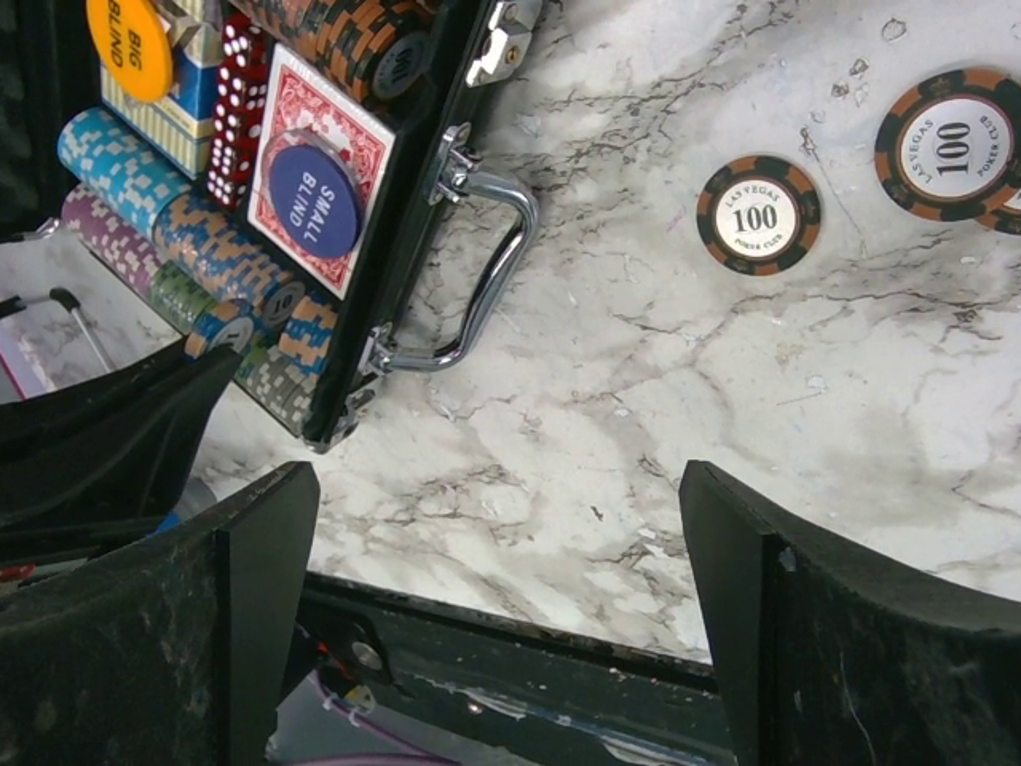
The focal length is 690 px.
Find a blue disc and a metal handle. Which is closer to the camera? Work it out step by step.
Blue disc: pixel (311, 192), depth: about 28.1 cm
Metal handle: pixel (468, 179), depth: about 24.6 cm
Depths: 24.6 < 28.1
Closer: metal handle
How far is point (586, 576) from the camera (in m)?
0.37
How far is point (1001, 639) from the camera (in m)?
0.05
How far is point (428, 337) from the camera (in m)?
0.34
